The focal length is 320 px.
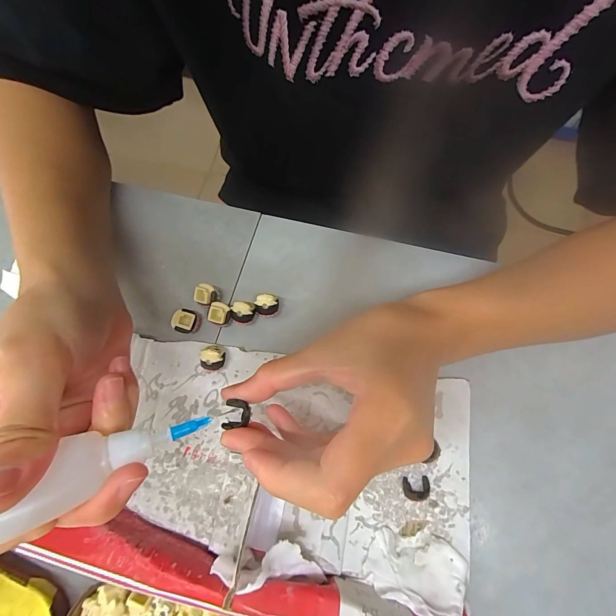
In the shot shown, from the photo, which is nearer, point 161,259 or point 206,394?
point 206,394

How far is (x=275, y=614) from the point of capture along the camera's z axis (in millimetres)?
151

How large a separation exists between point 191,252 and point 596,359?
0.30 m

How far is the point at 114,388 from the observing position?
0.488 feet

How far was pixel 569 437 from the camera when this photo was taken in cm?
19.7

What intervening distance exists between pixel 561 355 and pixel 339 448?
18.8cm

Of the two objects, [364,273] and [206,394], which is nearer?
[206,394]

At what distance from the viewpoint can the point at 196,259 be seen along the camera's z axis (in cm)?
24.9

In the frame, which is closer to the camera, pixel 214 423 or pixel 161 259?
pixel 214 423

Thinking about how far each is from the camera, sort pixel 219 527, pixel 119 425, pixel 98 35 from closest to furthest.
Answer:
1. pixel 119 425
2. pixel 219 527
3. pixel 98 35

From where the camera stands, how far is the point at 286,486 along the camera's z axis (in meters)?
0.11

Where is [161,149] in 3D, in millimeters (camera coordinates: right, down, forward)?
(-470, -508, 1051)

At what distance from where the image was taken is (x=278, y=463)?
0.396 feet

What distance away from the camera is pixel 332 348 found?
164 millimetres

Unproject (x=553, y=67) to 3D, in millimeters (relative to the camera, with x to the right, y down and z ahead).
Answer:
(150, -147, 195)

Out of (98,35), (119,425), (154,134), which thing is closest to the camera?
(119,425)

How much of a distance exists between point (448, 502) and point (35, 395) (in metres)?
0.21

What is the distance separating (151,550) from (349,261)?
211 millimetres

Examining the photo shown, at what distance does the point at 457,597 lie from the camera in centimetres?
16.5

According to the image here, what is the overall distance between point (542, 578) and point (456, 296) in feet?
0.54

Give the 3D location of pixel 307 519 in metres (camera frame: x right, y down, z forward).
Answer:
(0.000, 0.122, 0.184)

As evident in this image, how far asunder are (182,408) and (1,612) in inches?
5.39

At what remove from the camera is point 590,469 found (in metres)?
0.19
